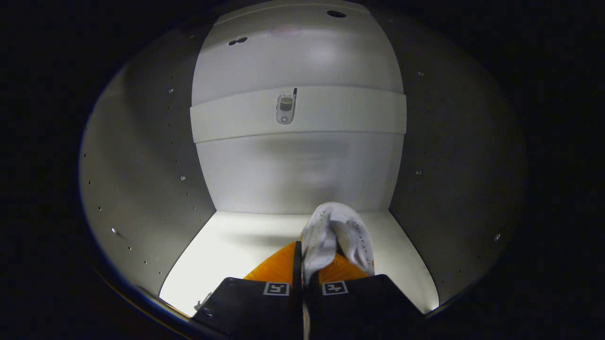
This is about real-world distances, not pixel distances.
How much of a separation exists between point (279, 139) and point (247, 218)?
166 millimetres

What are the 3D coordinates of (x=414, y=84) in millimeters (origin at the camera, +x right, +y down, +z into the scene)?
(144, -141, 130)

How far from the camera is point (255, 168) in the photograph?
22.3cm

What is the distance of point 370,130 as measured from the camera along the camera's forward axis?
19.3cm

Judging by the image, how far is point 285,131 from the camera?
19.8 centimetres

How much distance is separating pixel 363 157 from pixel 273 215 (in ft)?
0.610

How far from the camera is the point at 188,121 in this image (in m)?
0.183

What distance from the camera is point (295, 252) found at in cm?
11.6

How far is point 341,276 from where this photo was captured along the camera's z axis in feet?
0.242

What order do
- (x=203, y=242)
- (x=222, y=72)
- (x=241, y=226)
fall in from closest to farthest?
(x=222, y=72), (x=203, y=242), (x=241, y=226)

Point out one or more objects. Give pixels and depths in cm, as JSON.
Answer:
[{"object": "bright cabinet floor", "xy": [236, 250], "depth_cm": 17.9}, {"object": "white shoe cabinet", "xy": [302, 174], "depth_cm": 22.6}, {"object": "white cross rail", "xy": [354, 113], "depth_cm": 18.4}]

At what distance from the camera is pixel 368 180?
0.751 feet

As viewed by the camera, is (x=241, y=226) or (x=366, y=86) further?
(x=241, y=226)

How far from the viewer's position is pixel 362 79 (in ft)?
0.530

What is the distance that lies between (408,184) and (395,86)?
169 mm

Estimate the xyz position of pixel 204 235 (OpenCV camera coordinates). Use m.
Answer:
(-0.169, 0.113, 0.197)

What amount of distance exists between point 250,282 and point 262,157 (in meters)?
0.184

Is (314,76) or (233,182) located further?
(233,182)
